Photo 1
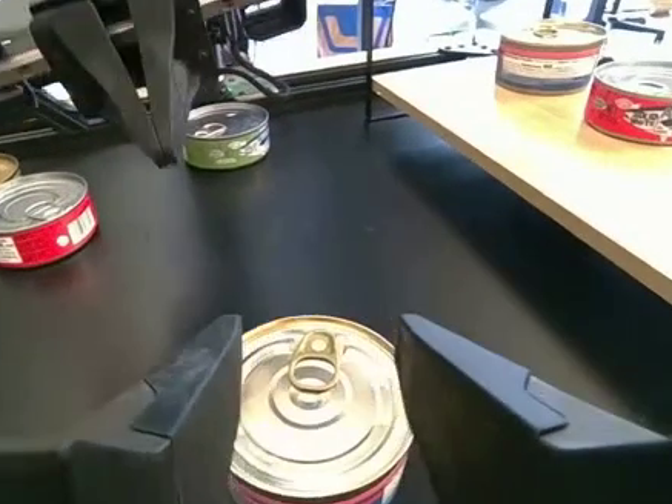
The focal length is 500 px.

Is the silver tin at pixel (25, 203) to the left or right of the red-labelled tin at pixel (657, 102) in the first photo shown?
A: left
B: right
A
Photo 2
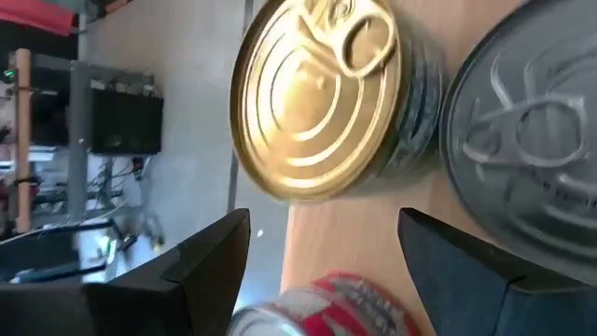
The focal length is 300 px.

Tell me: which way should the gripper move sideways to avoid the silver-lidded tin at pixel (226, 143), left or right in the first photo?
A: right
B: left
A
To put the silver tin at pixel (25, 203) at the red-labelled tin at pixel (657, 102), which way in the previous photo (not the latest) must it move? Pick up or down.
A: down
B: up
B
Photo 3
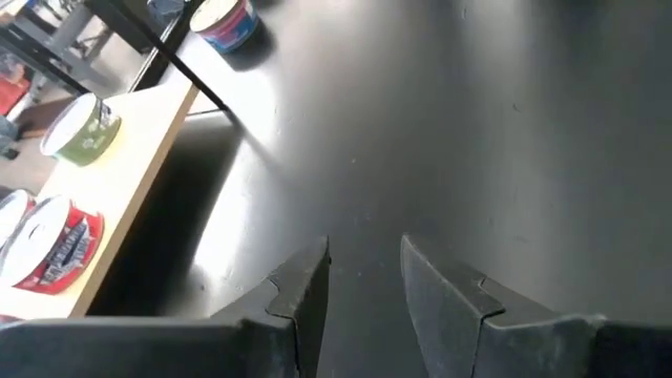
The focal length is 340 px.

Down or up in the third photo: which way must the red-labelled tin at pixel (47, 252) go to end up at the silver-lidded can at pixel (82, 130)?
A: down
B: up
B
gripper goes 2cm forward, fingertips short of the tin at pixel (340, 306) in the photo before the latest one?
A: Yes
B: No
B
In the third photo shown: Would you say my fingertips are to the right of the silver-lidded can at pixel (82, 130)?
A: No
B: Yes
B
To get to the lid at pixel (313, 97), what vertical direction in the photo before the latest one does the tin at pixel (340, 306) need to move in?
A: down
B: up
B
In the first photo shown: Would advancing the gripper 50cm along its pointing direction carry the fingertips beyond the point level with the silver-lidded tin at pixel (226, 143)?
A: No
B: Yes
B
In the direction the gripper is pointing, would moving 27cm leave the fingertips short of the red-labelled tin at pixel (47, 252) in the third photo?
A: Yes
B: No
B
